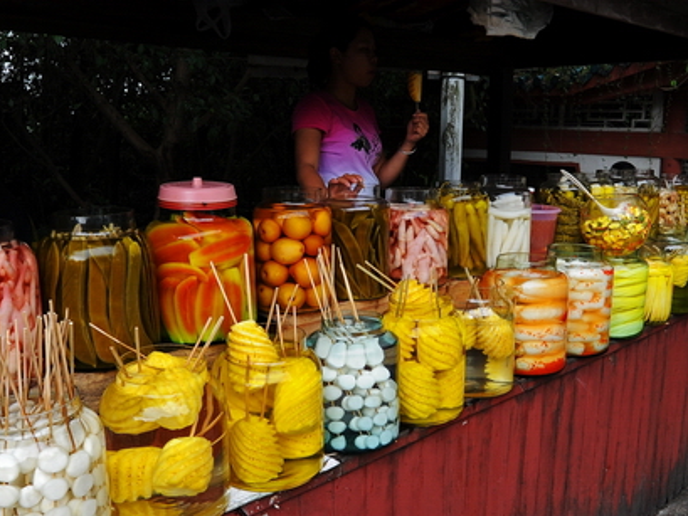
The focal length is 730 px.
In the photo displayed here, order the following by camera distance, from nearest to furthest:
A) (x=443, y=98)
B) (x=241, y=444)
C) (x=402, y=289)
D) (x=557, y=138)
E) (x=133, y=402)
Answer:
(x=133, y=402)
(x=241, y=444)
(x=402, y=289)
(x=443, y=98)
(x=557, y=138)

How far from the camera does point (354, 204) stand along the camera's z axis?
2.06 metres

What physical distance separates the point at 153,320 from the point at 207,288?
0.45 ft

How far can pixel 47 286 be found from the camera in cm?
148

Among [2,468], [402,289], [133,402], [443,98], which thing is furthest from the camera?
[443,98]

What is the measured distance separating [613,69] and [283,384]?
31.0ft

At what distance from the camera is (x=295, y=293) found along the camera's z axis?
1737mm

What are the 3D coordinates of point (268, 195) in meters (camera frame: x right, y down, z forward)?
(-0.20, -0.16, 1.95)

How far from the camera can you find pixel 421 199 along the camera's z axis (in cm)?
227

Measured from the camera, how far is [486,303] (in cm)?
210

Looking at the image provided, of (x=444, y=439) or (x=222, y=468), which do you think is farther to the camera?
(x=444, y=439)

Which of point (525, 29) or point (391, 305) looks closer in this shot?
point (391, 305)

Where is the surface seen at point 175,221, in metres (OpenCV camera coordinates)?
(-0.38, -0.08, 1.63)

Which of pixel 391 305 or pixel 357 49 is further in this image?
pixel 357 49

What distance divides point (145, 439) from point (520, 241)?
1.74 meters

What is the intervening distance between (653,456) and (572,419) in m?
0.96

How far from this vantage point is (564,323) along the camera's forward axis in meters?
2.36

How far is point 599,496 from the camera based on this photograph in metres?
2.91

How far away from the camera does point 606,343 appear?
8.62 ft

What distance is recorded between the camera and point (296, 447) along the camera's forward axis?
1.47 metres

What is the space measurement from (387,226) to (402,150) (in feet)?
3.51

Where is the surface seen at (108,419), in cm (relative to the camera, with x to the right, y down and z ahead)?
(-41, 28, 123)

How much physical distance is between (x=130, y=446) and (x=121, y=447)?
0.02 meters
